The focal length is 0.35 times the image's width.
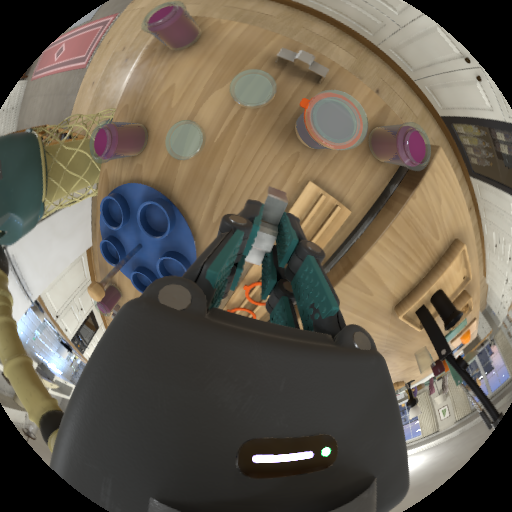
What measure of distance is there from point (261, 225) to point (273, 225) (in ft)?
0.041

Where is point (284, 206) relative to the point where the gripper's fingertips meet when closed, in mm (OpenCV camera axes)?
(17, -29, -1)

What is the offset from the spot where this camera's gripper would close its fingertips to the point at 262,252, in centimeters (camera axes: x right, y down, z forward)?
(0.1, 0.5, 2.2)

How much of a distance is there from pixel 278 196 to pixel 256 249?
0.156 ft

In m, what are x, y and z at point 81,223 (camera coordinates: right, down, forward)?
(-1.540, -0.287, 1.011)

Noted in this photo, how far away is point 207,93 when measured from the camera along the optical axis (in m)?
0.160

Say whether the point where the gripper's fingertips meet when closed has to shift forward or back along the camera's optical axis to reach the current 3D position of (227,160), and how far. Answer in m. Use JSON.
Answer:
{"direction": "forward", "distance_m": 0.084}

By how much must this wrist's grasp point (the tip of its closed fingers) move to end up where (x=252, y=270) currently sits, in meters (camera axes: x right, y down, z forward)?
(-0.010, 0.032, 0.170)

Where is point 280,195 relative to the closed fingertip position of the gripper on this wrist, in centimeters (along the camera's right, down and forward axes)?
(1.5, -4.0, 0.6)

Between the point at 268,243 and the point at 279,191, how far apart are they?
48 millimetres

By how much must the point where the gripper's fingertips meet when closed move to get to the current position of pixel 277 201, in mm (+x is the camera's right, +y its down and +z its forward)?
(11, -32, -3)

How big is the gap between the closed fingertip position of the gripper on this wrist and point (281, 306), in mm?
49

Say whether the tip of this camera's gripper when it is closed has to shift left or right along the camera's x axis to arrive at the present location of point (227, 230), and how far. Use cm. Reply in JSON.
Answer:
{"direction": "left", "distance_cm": 1.8}

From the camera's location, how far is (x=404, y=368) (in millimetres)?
521

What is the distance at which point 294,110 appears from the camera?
6.69 inches

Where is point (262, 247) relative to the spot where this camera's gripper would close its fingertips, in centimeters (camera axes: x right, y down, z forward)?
(0.1, 0.1, 0.4)

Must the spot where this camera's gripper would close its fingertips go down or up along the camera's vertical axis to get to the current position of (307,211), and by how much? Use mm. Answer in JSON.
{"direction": "up", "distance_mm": 55}

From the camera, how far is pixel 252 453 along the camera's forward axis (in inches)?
0.58

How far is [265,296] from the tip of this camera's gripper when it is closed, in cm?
3.7

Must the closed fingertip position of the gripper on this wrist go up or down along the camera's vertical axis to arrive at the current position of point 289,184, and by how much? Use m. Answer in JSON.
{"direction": "up", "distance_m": 0.090}
